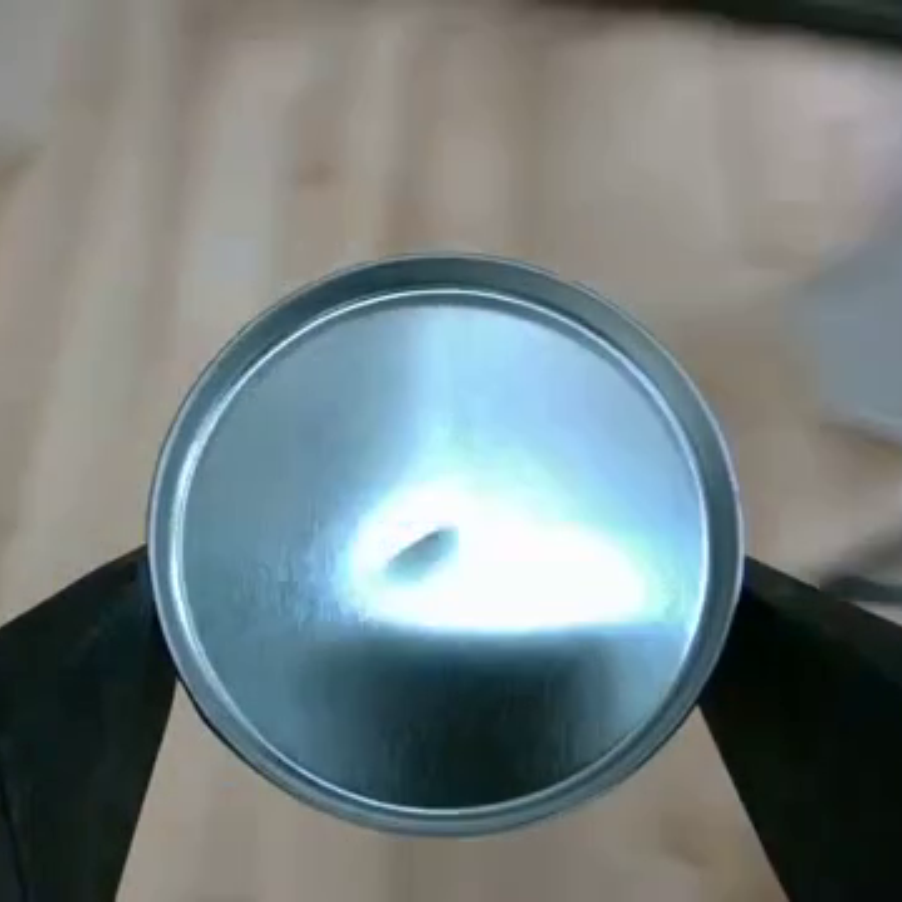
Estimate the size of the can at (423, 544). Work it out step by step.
Physical span ≈ 6.7 cm
Opposite edges: (149, 544), (740, 544)
Apparent span = 740 - 149 = 591 px
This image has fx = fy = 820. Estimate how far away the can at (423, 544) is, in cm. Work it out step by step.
Depth = focal length · physical span / apparent span = 820 · 6.7 / 591 = 9.3 cm
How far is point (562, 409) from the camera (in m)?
0.10
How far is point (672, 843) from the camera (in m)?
0.34
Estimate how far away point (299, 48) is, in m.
0.49
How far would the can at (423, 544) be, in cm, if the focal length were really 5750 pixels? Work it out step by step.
Depth = focal length · physical span / apparent span = 5750 · 6.7 / 591 = 65.2 cm
